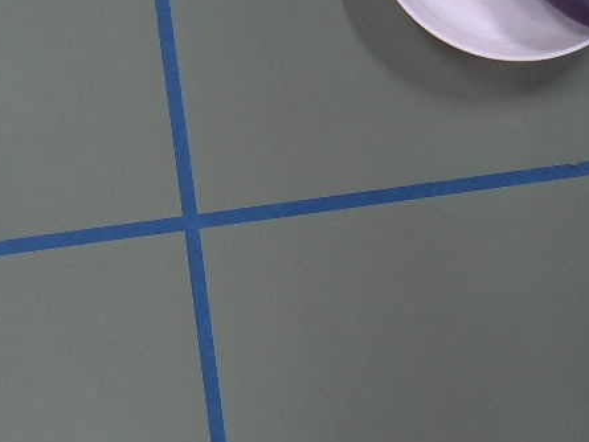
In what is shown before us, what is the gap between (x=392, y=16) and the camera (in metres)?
0.442

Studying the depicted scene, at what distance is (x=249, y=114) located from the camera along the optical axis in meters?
0.437

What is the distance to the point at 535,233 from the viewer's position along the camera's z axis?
0.426 m

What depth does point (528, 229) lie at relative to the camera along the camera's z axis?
42.7 cm

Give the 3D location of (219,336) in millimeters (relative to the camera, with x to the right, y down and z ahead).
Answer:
(-52, 80, 424)

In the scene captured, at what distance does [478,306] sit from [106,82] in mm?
304

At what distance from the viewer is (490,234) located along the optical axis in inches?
16.79

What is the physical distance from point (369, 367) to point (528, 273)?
0.129 m

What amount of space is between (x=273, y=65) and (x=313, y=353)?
0.671 feet

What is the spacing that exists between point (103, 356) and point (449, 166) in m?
0.274

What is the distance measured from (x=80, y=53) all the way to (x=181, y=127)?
8.9 centimetres

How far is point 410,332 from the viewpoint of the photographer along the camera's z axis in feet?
1.383

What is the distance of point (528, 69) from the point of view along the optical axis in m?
0.437

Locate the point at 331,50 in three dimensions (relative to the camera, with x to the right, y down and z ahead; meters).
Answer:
(0.026, -0.121, 0.440)

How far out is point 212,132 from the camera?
0.436 metres

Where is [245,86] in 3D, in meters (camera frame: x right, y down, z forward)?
(-0.034, -0.095, 0.439)

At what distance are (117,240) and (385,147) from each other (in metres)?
0.198

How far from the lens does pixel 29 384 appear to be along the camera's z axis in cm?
42.2
